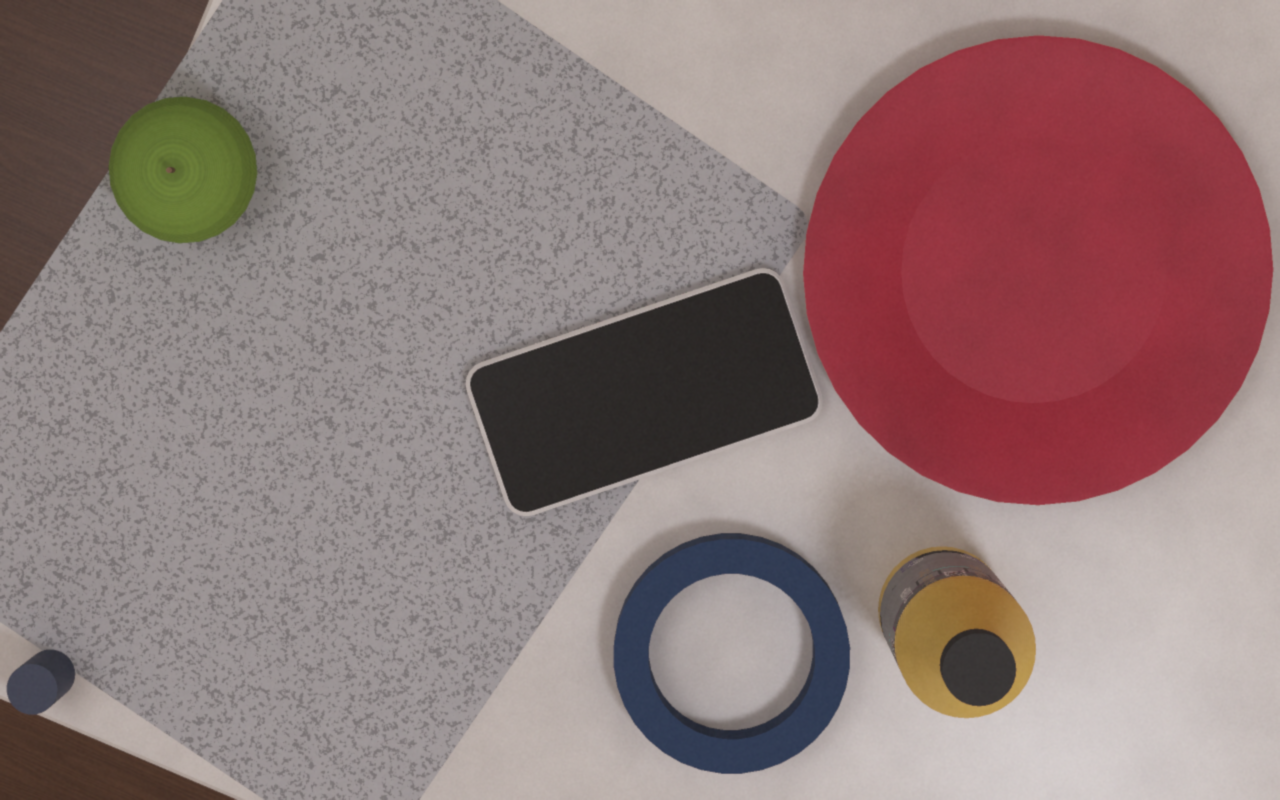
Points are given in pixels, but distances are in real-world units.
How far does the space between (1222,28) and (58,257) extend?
1.778 feet

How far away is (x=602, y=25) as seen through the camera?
1430 millimetres

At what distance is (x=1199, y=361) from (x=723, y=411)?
21.7 cm

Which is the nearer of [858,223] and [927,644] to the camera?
[927,644]

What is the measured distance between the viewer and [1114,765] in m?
1.453

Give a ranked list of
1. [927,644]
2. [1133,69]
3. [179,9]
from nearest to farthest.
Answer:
[927,644] < [1133,69] < [179,9]

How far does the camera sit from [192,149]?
1.376 m

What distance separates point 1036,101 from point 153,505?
0.445 meters

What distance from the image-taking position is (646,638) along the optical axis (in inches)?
56.14

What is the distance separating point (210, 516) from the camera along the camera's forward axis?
56.98 inches

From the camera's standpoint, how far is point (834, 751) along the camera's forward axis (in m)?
1.453

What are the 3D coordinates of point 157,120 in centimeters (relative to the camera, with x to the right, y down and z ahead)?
(-21.2, -12.3, 138.1)

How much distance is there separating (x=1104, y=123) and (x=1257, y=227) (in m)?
0.083

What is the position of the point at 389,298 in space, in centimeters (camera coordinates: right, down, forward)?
(-11.5, -4.7, 143.9)

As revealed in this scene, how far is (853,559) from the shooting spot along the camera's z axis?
1.447 metres

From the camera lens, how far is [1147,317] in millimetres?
1433

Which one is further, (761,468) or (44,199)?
(44,199)
